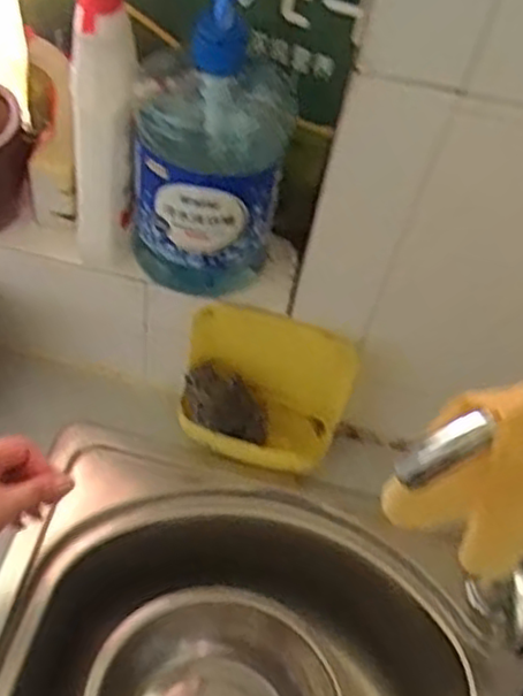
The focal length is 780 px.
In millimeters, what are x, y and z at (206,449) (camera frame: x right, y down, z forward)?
(-55, 102, 770)

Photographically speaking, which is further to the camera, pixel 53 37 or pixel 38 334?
pixel 38 334

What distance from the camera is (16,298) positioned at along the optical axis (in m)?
0.78

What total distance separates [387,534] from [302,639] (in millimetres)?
132

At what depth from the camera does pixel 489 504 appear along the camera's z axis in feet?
1.52

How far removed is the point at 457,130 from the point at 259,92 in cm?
14.2

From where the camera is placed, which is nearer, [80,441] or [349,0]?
[349,0]

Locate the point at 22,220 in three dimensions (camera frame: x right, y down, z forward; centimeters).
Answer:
(-22.3, -11.8, 72.5)

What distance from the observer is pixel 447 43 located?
1.615ft

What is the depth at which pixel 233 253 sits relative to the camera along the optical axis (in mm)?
656

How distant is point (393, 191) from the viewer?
58.0 cm

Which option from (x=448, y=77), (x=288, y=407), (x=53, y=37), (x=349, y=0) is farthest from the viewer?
(x=288, y=407)

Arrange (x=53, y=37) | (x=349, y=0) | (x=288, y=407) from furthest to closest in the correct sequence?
(x=288, y=407) > (x=53, y=37) > (x=349, y=0)

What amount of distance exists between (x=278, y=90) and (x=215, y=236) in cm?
11.8

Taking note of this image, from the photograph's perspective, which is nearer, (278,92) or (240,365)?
(278,92)

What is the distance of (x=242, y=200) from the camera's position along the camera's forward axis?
61.9 centimetres

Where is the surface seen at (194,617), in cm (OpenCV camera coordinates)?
(-6.7, 26.9, 75.3)

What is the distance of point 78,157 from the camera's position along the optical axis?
66.4cm

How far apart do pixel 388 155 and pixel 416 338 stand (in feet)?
0.54

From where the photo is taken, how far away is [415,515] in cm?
49.8

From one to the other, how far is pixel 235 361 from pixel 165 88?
0.26 meters

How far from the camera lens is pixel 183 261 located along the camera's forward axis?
67.3 centimetres

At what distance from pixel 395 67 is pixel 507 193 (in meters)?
0.11
